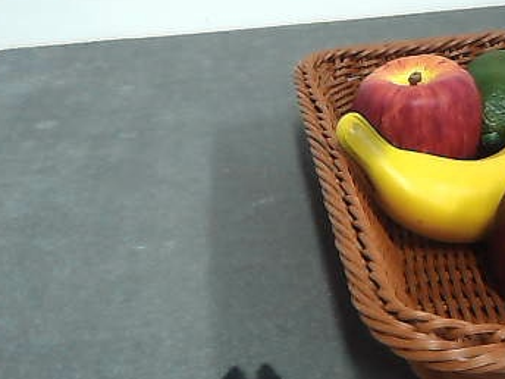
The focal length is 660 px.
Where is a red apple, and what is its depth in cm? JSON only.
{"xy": [422, 100], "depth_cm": 33.7}
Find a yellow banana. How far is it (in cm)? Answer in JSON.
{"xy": [444, 199], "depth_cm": 30.3}
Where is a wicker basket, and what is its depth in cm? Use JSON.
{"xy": [491, 357], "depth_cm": 20.5}
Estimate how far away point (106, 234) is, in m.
0.390
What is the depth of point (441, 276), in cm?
31.8
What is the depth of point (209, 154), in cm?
46.9
